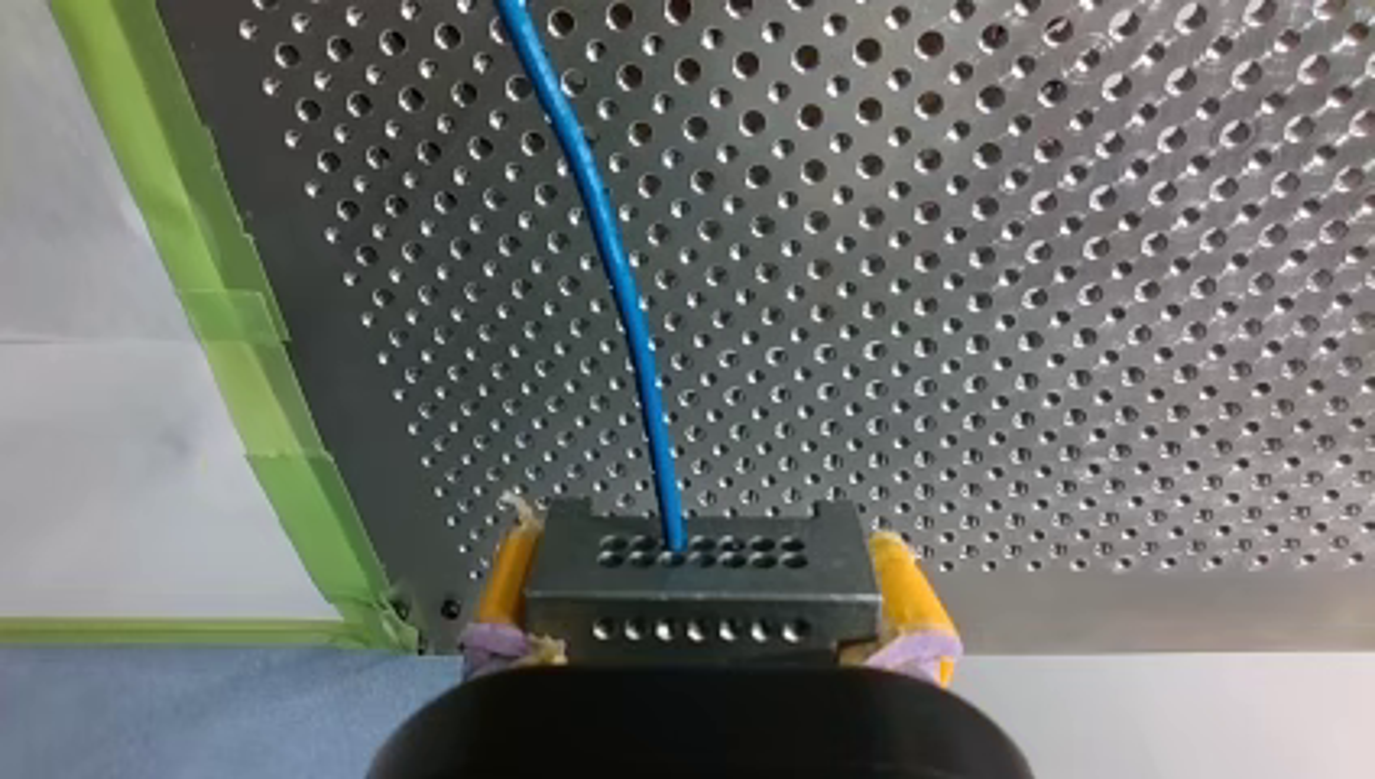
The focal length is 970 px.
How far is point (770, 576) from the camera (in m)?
0.114
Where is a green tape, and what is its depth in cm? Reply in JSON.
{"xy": [196, 277], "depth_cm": 41.1}
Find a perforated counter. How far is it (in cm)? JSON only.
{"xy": [1052, 245], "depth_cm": 36.1}
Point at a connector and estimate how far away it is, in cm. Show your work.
Position in the image: (698, 602)
Opposite edges: (526, 582), (877, 582)
Size in the image = 877 - 526 = 351 px
True size: about 4.1 cm
Depth = focal length * true size / size in the image = 970 * 4.1 / 351 = 11.3 cm
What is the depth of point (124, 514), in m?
0.519
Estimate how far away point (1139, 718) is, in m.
0.559
